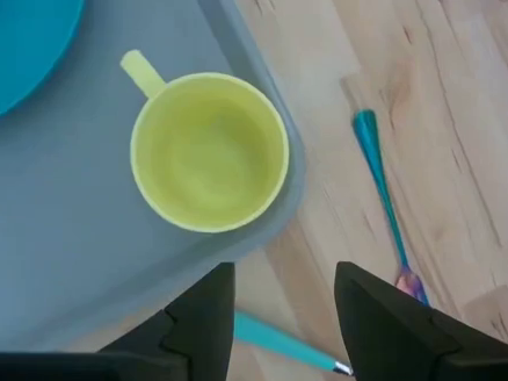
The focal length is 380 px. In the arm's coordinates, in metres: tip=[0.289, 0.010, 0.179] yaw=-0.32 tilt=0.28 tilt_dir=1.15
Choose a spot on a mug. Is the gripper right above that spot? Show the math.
Mug: at (210, 151)
Spot straight below the gripper: (256, 216)
Error right in the picture ≈ -0.035 m
Error up in the picture ≈ 0.048 m
Picture right, in the arm's axes = (cos(yaw), sin(yaw)) = (cos(-0.32), sin(-0.32)) = (0.949, -0.315)
Picture up, in the arm's axes = (-sin(yaw), cos(yaw)) = (0.315, 0.949)
Move = error right × picture right + error up × picture up = -0.035 × (0.949, -0.315) + 0.048 × (0.315, 0.949) = (-0.018, 0.057) m
Target = tip + move = (0.289, 0.010) + (-0.018, 0.057) = (0.271, 0.067) m
Distance to move = √((-0.018)² + 0.057²) = 0.060 m
Lined up (within 0.02 m)? 0.060 ≥ 0.02, so no
